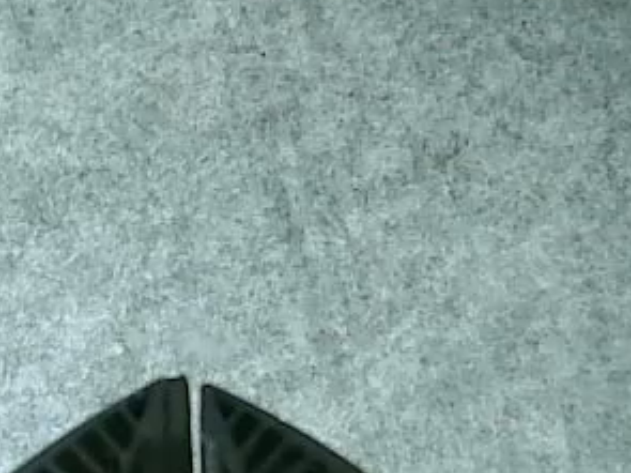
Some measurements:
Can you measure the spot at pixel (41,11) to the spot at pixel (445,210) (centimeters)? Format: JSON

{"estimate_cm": 11.7}

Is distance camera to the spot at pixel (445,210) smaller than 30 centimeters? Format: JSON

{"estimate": true}

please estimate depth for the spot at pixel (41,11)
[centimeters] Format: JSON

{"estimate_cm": 24.9}

